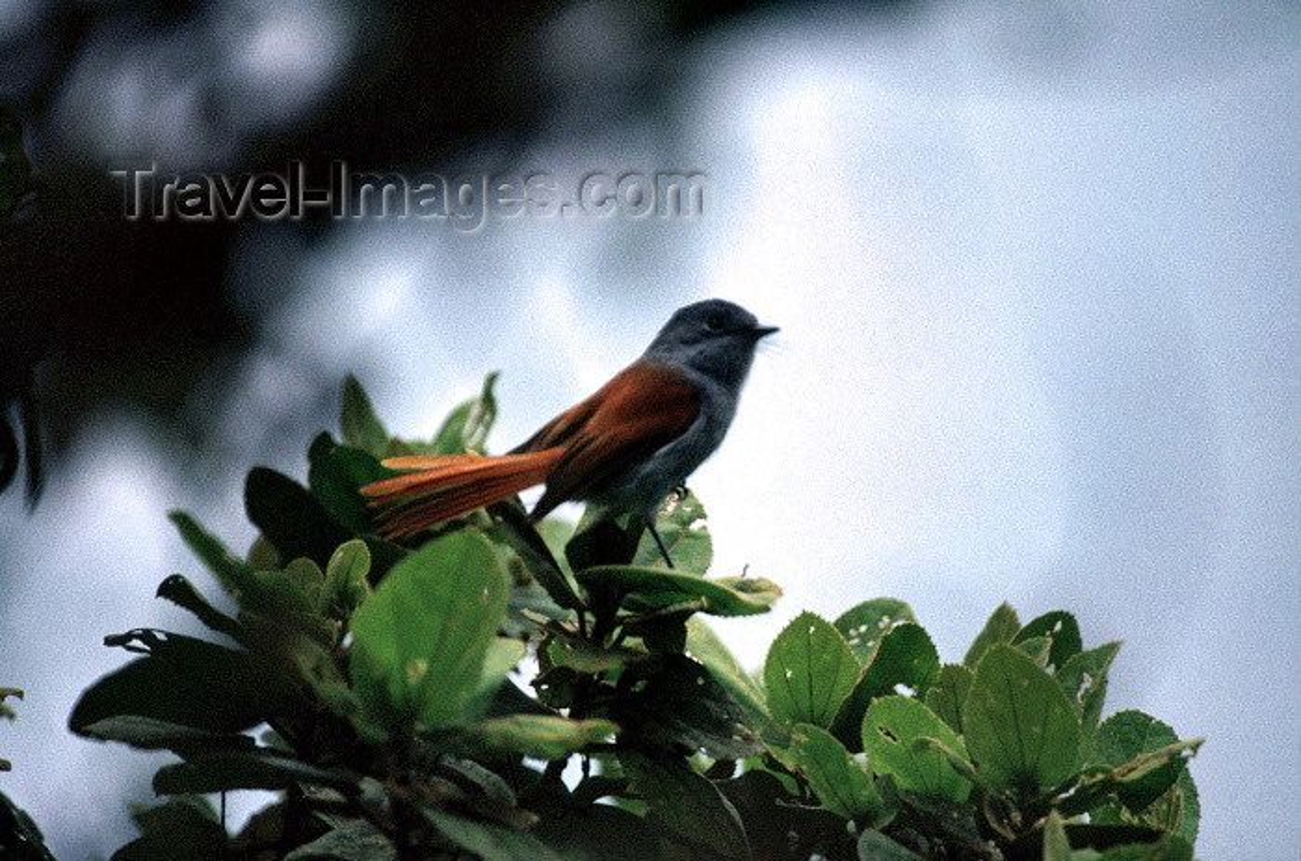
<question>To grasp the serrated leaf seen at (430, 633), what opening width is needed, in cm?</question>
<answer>3.4</answer>
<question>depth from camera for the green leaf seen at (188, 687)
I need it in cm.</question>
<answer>56.6</answer>
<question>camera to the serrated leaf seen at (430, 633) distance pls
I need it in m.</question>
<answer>0.485</answer>
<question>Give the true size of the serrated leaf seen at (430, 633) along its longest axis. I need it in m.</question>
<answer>0.056</answer>
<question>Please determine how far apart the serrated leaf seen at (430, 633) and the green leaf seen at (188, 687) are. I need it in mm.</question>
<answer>118</answer>
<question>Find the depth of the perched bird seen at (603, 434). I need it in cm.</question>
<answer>64.2</answer>
